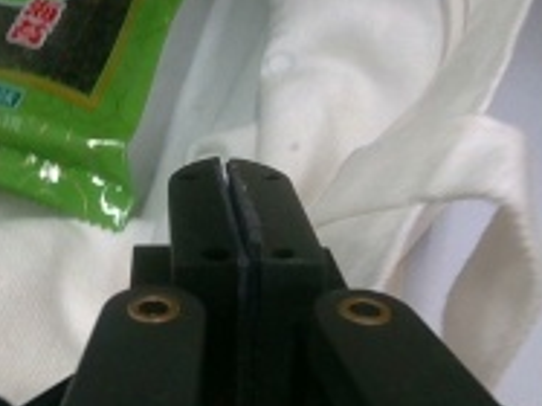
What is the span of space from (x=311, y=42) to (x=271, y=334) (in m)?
0.109

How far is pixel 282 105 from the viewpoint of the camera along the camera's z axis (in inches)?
6.41

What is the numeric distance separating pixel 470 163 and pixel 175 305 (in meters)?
0.055

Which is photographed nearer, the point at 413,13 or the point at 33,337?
the point at 33,337

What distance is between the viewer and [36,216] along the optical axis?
157 mm

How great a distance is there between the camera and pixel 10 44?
165mm

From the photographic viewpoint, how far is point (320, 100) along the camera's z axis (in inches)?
6.49

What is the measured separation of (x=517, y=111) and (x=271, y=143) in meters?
0.128

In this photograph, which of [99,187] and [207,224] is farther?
[99,187]

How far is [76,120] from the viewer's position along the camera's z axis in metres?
0.157

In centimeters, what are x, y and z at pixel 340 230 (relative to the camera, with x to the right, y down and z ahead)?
(1.2, 0.5, 11.9)

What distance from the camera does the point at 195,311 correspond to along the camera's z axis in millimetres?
77

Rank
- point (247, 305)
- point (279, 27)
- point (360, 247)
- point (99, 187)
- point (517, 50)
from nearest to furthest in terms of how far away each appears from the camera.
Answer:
point (247, 305) < point (360, 247) < point (99, 187) < point (279, 27) < point (517, 50)

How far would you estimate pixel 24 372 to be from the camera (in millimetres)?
117

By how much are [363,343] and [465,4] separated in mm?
128

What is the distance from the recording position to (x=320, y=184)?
15.7 centimetres

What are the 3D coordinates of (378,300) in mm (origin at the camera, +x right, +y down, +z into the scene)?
(13, 12, 82)

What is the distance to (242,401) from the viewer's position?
87mm

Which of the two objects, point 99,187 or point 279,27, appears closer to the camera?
point 99,187

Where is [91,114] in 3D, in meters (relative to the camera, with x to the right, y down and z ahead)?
(-0.047, -0.023, 0.159)

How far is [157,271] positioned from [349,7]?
11.3 centimetres

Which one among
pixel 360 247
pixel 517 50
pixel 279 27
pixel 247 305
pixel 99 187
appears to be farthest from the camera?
pixel 517 50

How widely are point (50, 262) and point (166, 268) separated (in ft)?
0.182
